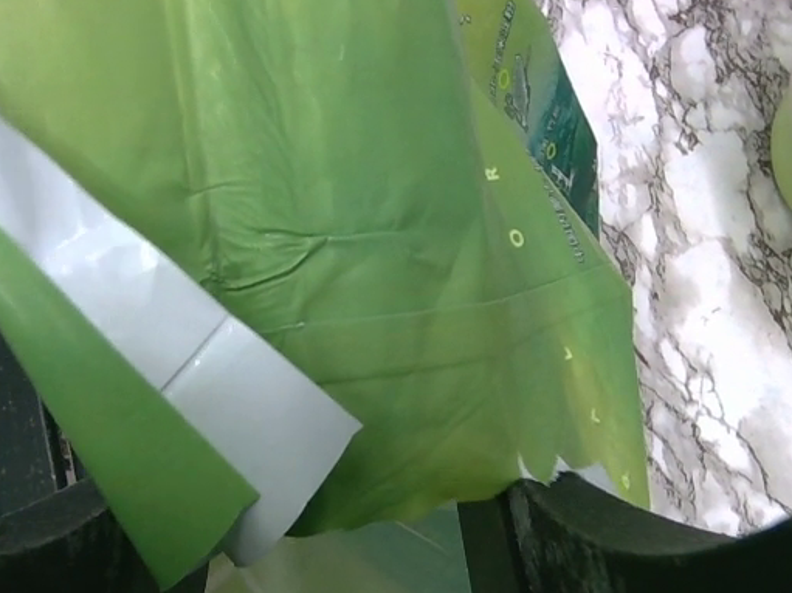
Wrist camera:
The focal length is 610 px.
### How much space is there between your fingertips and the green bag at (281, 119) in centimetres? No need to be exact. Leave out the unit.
8

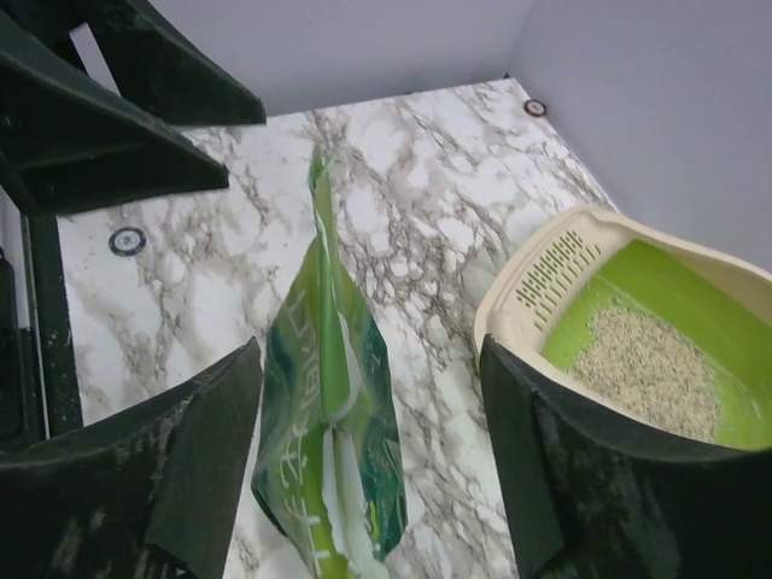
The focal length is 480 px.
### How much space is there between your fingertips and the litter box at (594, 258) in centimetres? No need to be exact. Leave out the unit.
44

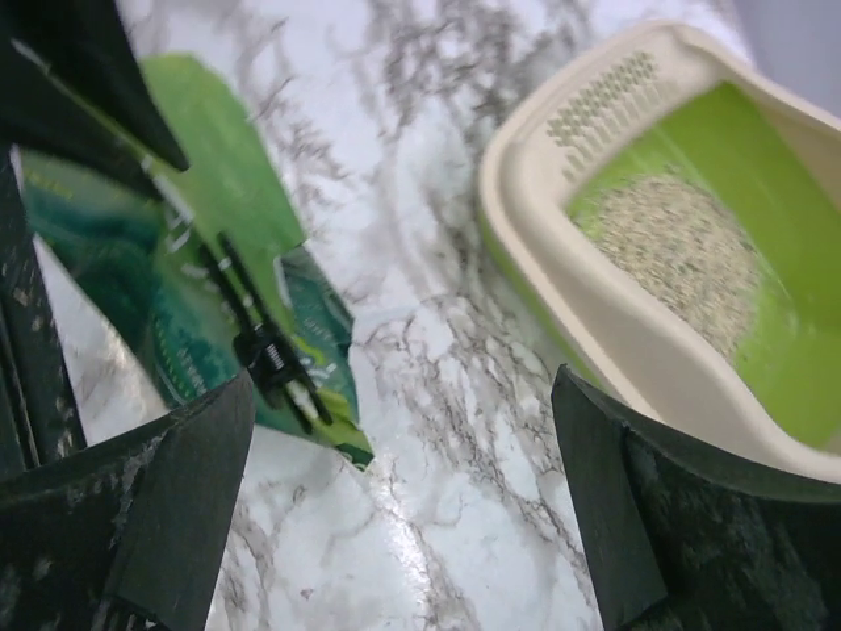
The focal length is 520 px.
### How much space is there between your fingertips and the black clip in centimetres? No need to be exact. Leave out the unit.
10

